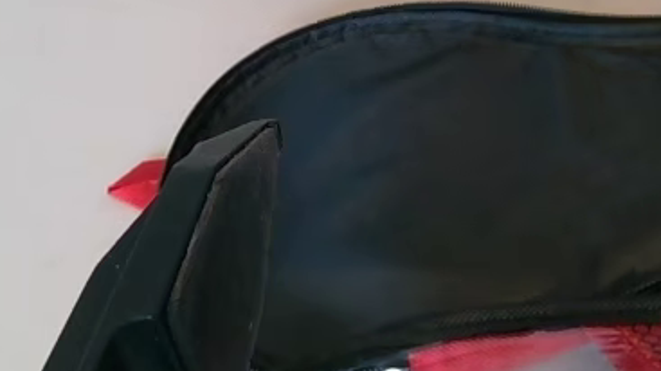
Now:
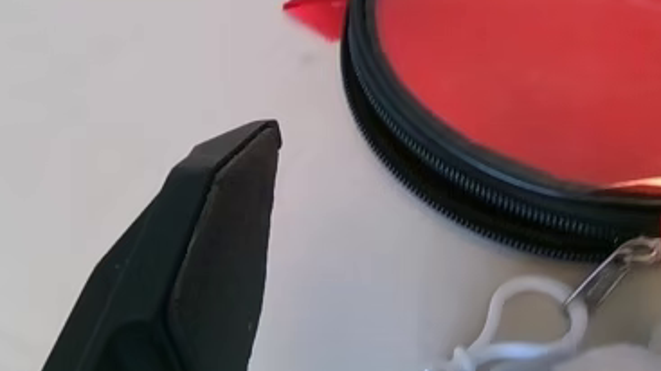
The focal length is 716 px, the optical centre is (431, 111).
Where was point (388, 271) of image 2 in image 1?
out of view
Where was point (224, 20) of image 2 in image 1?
hidden
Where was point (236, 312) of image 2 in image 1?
on the gripper
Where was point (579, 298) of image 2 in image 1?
out of view
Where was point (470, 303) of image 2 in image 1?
out of view
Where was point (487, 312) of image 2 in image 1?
out of view
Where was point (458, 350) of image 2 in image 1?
out of view
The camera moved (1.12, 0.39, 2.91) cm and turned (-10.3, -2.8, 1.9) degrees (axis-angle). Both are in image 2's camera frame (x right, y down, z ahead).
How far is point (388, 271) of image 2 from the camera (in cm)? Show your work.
Same point in image 1: out of view, so can't triangulate
Depth ≈ 21.2 cm
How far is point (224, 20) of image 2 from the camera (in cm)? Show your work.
Same point in image 1: hidden, so can't triangulate
Depth ≈ 27.5 cm
